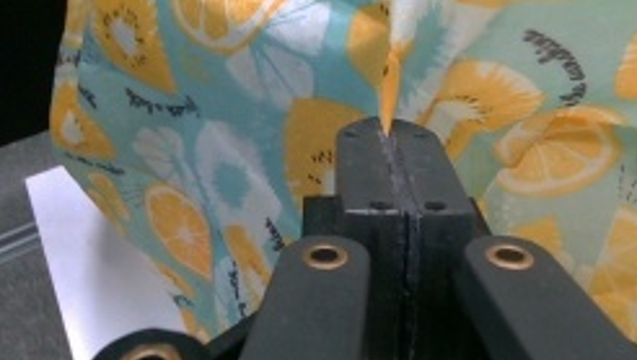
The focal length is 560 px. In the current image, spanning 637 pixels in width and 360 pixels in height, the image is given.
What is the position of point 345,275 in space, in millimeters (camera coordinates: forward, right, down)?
(66, 3, 11)

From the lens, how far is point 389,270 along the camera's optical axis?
8.2cm

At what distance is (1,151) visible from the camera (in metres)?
1.52

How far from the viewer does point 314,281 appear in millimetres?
66

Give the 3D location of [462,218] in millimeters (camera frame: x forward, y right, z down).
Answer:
(79, 20, 5)

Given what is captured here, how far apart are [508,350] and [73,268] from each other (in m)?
0.35

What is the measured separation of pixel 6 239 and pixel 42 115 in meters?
0.29

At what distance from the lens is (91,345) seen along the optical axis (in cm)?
31.9

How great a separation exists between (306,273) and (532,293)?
0.03 meters

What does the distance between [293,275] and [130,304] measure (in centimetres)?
29.5

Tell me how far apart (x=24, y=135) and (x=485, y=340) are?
1.45 meters

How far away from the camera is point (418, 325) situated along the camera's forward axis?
83 mm

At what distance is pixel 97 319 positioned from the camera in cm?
33.0

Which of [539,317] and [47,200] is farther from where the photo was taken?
[47,200]

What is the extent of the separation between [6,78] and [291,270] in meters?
1.37

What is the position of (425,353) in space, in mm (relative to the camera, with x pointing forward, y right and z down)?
(85, 16, 25)

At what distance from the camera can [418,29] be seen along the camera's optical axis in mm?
130

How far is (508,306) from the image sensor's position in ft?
0.20

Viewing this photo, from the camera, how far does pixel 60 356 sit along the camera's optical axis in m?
1.09
